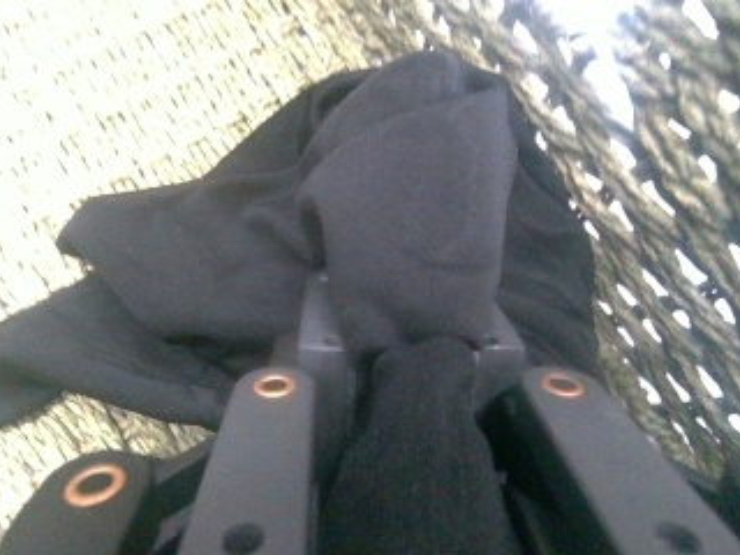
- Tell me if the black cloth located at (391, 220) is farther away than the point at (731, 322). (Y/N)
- N
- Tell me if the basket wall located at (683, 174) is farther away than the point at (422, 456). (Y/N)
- Y
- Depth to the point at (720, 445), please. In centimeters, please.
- 13.8 cm
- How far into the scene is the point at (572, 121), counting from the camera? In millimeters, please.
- 121 mm
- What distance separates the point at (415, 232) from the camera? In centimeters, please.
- 8.7 cm
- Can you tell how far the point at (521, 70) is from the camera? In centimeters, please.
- 12.7 cm
